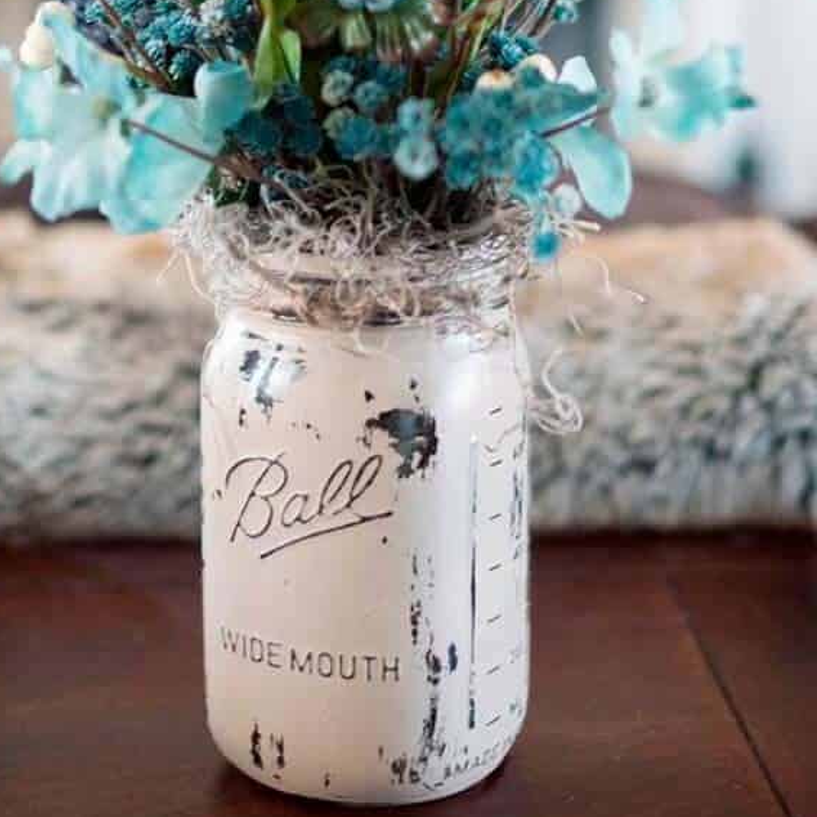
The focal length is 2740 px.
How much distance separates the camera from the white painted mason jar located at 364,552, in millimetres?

About 845 millimetres.

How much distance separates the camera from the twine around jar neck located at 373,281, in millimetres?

About 832 millimetres.

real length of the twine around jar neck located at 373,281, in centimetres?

About 12.4 centimetres.

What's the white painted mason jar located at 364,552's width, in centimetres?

About 10.0 centimetres.

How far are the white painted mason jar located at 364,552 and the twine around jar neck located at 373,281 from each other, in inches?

About 3.4 inches.

